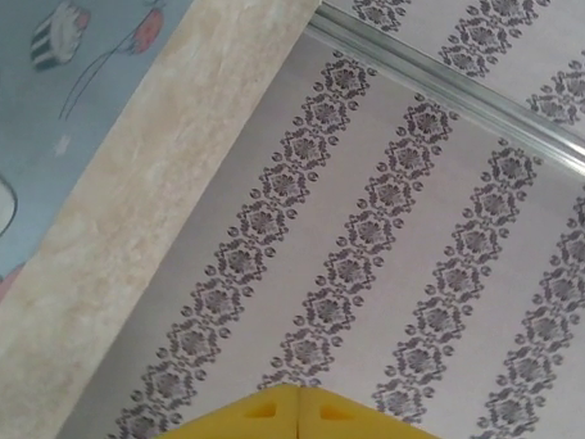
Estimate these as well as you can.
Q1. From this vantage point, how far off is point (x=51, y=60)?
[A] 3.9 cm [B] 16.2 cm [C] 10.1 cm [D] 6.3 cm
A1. C

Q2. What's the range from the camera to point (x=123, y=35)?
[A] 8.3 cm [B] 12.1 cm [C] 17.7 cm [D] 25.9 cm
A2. B

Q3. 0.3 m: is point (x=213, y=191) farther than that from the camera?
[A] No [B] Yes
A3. B

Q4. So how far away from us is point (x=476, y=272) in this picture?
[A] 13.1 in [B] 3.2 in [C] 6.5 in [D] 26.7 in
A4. D

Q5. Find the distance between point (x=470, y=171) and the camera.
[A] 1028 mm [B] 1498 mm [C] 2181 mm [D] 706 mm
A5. D

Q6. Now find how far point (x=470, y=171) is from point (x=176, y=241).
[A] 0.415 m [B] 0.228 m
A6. A

